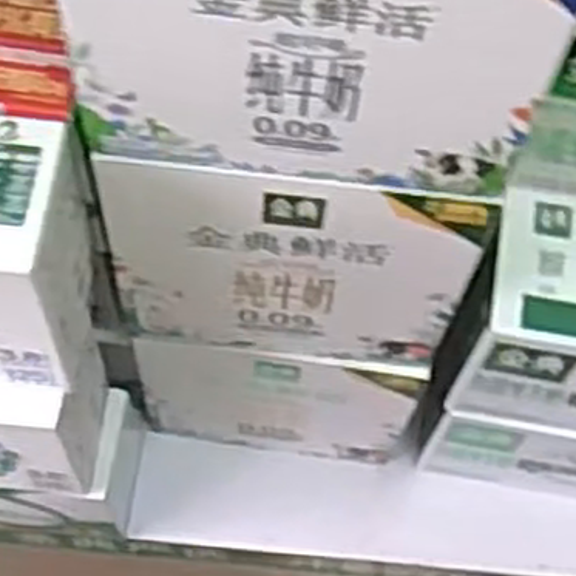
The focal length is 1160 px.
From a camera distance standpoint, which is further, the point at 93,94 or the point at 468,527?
the point at 468,527

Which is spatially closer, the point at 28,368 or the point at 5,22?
the point at 5,22

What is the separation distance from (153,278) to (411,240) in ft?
0.684

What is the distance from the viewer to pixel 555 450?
1128 mm

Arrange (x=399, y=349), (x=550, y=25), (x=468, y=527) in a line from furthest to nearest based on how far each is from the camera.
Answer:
(x=468, y=527)
(x=399, y=349)
(x=550, y=25)

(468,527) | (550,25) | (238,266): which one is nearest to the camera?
(550,25)

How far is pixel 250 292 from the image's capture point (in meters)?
0.878

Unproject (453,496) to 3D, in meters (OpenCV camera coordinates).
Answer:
(0.177, 0.223, 1.248)

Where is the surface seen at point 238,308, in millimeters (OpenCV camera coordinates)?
(-39, 15, 906)

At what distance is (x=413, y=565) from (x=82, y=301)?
62.4 cm

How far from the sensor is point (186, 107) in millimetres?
669

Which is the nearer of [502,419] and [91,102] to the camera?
[91,102]

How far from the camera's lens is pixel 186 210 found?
783mm

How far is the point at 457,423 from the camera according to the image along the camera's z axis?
1090mm

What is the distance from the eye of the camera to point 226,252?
2.707 ft

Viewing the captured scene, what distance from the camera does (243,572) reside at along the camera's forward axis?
4.241 ft

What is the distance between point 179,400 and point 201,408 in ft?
0.079

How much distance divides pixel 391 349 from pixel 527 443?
0.792 feet

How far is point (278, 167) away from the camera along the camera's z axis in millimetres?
719

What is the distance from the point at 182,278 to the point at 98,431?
222 mm

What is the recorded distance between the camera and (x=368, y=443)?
47.38 inches

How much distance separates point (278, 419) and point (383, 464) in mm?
150

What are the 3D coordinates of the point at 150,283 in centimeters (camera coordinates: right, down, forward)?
(-10.5, -0.4, 88.3)
